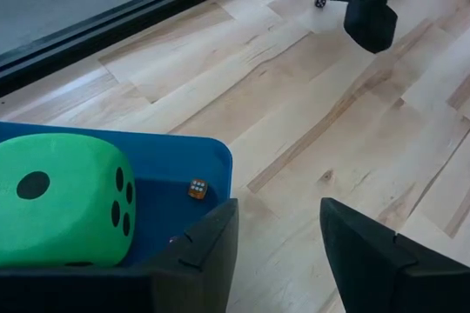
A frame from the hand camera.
Input: Consider the orange-red die at (198, 187). Is the big green die at (55, 189) to its right or its left in the image?
Output: Left.
Input: If the robot picked up the big green die at (55, 189) and set it down at the orange-red die at (198, 187), would the object move farther from the camera or closer to the camera?
Output: Farther.
